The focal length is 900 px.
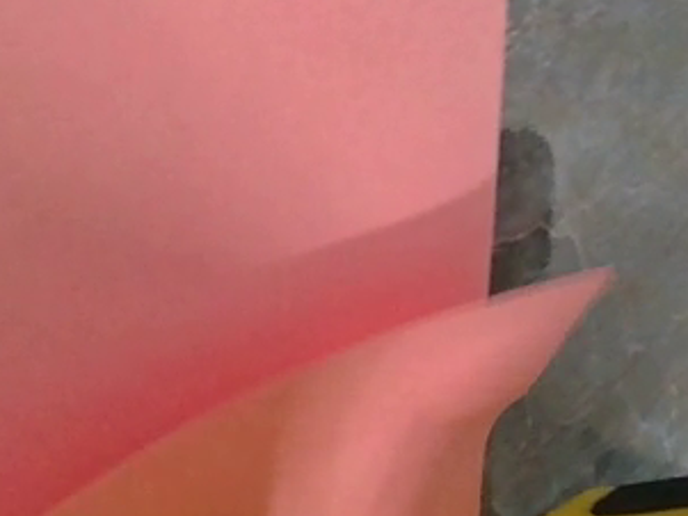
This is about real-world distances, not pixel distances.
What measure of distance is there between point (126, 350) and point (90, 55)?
25 millimetres

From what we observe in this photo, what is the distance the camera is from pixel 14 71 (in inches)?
2.44

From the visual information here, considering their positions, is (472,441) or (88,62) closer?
(88,62)

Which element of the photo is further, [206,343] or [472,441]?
[472,441]

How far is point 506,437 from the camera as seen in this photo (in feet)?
0.406

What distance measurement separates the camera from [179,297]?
0.077 metres

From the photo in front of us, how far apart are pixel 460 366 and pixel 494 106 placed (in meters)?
0.030

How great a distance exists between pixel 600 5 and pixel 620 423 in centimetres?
6.9

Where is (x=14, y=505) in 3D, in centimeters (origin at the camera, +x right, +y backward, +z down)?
(-2.8, -7.3, 2.1)

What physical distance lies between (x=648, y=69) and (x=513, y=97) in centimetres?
2.4

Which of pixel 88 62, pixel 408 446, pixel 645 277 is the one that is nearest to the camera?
pixel 88 62

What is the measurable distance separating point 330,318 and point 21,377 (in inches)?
1.27

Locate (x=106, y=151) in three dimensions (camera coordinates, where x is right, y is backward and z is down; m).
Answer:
(-0.019, -0.069, -0.008)

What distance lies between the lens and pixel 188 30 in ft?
0.230

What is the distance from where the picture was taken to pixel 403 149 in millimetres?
90

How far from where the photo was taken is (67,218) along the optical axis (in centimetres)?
6.8

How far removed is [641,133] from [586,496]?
50mm

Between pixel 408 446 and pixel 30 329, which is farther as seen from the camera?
pixel 408 446

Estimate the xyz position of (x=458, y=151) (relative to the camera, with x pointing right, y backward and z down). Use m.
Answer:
(0.012, -0.095, -0.011)

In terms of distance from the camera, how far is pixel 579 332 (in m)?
0.126

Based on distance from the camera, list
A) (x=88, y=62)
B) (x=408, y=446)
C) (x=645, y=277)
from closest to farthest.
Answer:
(x=88, y=62) < (x=408, y=446) < (x=645, y=277)

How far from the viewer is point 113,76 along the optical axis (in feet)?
0.220

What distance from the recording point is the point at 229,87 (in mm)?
74
